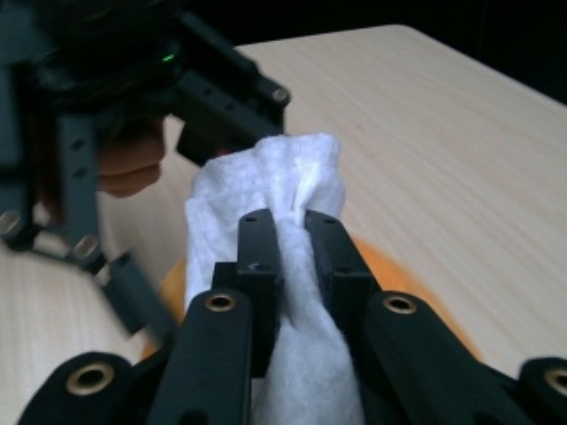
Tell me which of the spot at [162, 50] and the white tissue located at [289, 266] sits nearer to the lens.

white tissue located at [289, 266]

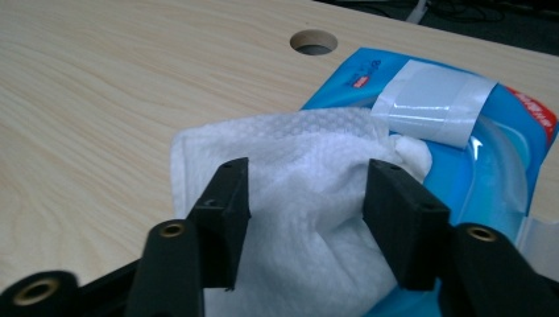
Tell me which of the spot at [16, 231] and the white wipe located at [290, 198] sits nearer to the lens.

white wipe located at [290, 198]

